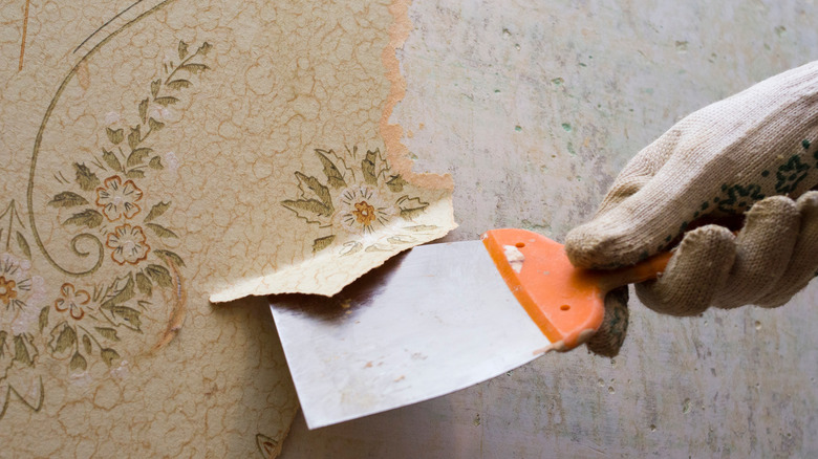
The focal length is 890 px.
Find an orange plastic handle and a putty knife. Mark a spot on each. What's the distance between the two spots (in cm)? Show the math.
Orange plastic handle: at (559, 283), depth ≈ 42.2 cm
Putty knife: at (440, 321), depth ≈ 42.6 cm
Offset in the image plane ≈ 5.9 cm
Depth offset = 42.6 − 42.2 = 0.4 cm
Total distance = √(offset in the image plane² + depth offset²) = √(5.9² + 0.4²) = 5.9 cm
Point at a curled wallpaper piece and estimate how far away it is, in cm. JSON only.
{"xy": [350, 223], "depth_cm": 50.3}
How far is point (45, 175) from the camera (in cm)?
43.4
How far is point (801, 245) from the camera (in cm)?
40.6
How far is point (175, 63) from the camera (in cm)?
46.9
